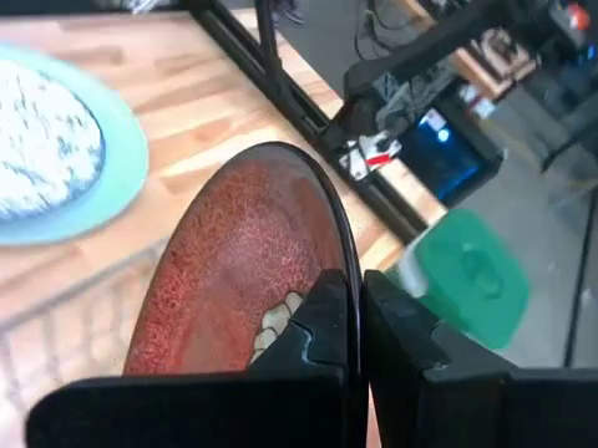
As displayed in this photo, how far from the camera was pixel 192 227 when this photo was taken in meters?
0.18

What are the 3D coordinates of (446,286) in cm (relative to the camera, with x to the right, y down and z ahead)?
(14.3, 6.1, 38.6)

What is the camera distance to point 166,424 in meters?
0.04

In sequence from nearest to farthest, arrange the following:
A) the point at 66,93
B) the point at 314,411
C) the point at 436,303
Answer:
the point at 314,411
the point at 436,303
the point at 66,93

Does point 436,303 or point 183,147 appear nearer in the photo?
point 436,303

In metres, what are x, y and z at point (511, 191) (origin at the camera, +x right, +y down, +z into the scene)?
(1.707, -0.266, 3.144)

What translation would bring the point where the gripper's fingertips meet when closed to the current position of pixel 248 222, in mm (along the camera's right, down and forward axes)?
(-37, -18, 49)

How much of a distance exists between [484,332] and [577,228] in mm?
3765

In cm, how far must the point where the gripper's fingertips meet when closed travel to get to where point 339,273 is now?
1.0

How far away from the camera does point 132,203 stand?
48.9 centimetres

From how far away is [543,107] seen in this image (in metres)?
3.60

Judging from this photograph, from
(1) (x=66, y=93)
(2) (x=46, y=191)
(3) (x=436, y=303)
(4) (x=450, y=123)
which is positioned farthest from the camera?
(4) (x=450, y=123)

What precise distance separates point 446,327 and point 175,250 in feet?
0.45

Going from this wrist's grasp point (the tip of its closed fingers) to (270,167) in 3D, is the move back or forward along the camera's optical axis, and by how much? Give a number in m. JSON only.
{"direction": "forward", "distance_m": 0.041}

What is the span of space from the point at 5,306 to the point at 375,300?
15.75 inches

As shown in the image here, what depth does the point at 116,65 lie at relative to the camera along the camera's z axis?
595 mm

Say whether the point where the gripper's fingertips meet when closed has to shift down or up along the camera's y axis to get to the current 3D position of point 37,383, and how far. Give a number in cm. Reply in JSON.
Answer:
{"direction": "down", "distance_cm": 11.6}

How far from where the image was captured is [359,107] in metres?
0.63

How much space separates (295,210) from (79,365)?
33.4cm

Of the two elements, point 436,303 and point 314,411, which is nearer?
point 314,411

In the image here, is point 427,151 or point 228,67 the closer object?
point 228,67

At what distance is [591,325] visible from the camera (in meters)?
2.61

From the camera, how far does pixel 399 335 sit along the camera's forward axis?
7.0 centimetres

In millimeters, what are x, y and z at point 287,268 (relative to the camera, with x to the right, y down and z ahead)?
(-4, 15, 138)

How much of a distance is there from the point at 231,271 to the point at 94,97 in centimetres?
48.5

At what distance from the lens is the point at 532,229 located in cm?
296.6

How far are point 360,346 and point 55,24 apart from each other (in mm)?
672
